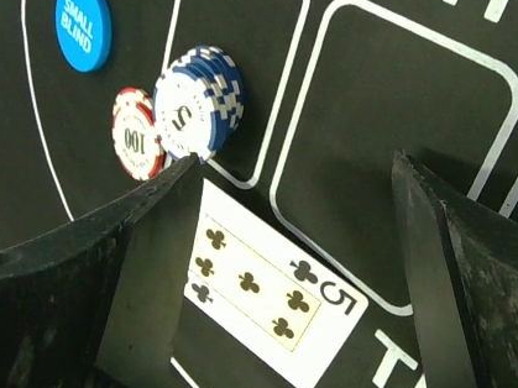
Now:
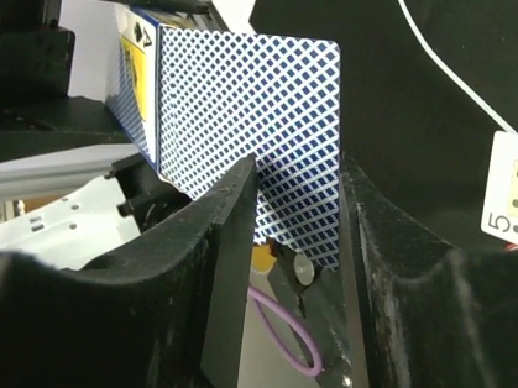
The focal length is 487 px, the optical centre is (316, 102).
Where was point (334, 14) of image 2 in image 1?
[26, 221]
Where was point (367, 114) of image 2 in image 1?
hidden
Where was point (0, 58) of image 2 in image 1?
out of view
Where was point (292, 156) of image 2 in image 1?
out of view
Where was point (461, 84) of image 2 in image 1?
hidden
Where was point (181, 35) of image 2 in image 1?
out of view
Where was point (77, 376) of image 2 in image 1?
on the gripper
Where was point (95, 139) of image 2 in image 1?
out of view
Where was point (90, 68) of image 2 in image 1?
out of view
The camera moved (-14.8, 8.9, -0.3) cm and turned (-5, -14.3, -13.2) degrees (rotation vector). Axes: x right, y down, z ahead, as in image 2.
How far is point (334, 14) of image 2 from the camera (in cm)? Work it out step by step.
In image 1: (26, 221)
Lens distortion: small
Corrected for the turn = (26, 221) rotated by (5, 14.3, 13.2) degrees = (161, 119)
Parallax in x = 161 - 334 = -173 px
Pixels from centre = 161 - 316 = -155 px
Depth = (focal length × move right - pixels from centre × move ahead) / parallax = (487 × (-14.8) - (-155) × (-0.3)) / (-173) = (-7207.6 - 46.5) / (-173) = -7254.1 / (-173) = 41.9 cm
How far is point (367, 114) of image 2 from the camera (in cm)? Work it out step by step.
In image 1: hidden, so can't triangulate
Depth by eye ≈ 38.3 cm
